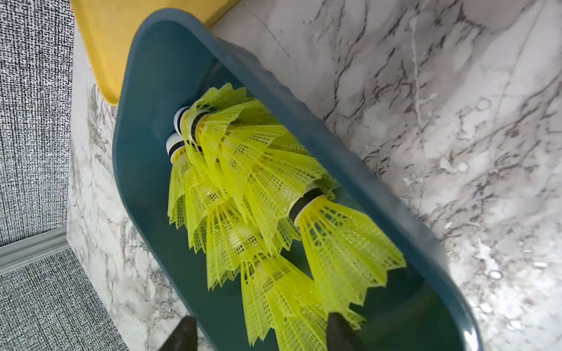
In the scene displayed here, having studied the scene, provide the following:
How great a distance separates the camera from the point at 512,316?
141 millimetres

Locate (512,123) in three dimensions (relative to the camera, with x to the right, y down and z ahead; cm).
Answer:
(10.6, -2.2, 12.7)

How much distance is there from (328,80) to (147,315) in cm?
44.1

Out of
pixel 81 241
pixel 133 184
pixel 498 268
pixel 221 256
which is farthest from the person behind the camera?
pixel 81 241

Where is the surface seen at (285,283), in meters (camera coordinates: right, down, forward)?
(0.002, 0.067, 0.165)

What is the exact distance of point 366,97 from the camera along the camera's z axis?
15.7cm

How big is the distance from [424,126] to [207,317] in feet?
0.618

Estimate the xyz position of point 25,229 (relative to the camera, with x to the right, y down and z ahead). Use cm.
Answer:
(-59.1, 11.6, 52.9)

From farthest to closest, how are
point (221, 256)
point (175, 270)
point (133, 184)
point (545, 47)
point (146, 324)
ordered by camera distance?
point (146, 324) → point (133, 184) → point (175, 270) → point (221, 256) → point (545, 47)

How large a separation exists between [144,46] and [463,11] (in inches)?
6.91

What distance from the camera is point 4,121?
37.3 centimetres

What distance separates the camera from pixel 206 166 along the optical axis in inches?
6.95

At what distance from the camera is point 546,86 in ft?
0.393

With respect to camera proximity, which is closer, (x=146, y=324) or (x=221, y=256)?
(x=221, y=256)

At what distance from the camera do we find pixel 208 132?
0.162 meters

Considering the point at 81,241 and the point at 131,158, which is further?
the point at 81,241

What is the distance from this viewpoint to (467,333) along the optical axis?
3.44 inches

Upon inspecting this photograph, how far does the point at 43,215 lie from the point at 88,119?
351 mm

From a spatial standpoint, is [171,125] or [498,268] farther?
[171,125]

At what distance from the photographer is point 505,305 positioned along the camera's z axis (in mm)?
142

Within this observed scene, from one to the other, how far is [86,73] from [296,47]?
32.7 cm

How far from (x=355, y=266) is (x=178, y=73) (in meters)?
0.175

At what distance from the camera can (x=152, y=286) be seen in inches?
14.27
